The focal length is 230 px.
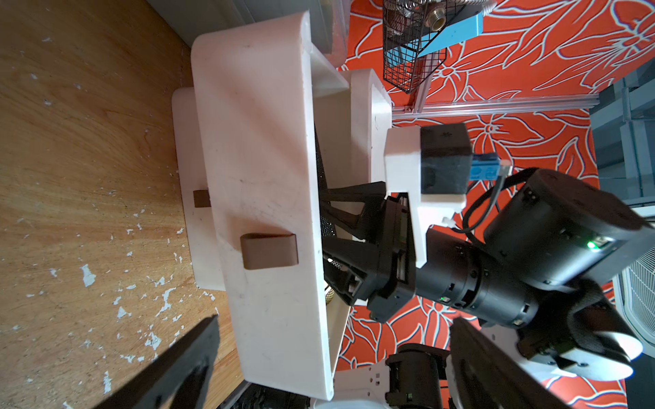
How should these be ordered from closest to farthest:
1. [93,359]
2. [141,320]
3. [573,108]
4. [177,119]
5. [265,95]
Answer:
[265,95] < [93,359] < [141,320] < [177,119] < [573,108]

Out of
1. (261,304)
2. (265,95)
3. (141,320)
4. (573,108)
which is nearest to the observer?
(265,95)

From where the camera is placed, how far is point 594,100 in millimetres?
718

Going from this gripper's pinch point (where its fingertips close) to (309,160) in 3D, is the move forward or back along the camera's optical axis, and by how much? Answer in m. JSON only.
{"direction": "forward", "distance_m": 0.041}

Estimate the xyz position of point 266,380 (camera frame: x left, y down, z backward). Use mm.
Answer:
(51, 137, -182)

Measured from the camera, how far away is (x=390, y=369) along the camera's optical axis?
39.4 cm

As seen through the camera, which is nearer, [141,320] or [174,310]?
[141,320]

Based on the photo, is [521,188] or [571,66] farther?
[571,66]

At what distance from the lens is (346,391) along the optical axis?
0.424m

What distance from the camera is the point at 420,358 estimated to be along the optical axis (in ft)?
1.253

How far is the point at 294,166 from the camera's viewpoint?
5.43 inches

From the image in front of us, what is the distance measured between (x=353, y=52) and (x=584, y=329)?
26.34 inches

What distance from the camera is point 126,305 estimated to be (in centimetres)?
24.3

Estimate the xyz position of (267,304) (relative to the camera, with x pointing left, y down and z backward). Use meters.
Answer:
(0.045, 0.072, -0.165)

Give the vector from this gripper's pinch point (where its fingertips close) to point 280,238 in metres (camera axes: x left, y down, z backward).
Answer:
(0.032, -0.026, -0.051)

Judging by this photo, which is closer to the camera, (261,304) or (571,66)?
(261,304)

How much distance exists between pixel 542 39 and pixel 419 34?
0.437 metres

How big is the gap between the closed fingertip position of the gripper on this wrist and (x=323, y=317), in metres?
0.073

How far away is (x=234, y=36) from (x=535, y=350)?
31.3 centimetres

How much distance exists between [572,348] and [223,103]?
301 millimetres

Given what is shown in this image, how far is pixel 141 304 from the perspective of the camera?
25.8cm

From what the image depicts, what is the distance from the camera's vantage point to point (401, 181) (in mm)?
140

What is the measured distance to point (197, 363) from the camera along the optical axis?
0.084m

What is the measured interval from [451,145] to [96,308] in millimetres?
329

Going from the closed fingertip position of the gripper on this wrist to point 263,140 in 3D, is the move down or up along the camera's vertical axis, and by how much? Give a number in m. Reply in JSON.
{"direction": "up", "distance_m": 0.083}

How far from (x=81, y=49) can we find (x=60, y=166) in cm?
10.0

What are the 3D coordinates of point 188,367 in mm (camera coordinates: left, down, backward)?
(49, 55, -78)
